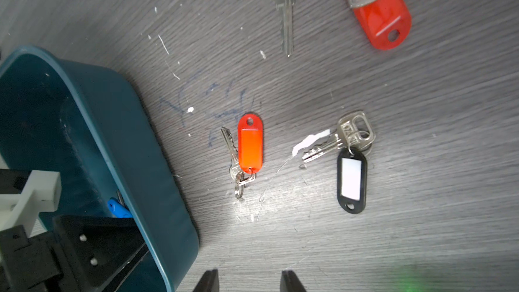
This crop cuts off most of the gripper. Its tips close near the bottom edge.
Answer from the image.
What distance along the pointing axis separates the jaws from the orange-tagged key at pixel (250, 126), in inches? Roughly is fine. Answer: Something like 4 in.
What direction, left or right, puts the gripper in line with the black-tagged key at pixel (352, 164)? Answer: Looks like right.
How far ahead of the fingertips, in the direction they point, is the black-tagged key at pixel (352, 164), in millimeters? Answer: About 70 mm.
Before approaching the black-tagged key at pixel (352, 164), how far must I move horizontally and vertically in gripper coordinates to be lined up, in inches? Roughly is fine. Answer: You'd move 3 in right and 1 in up.
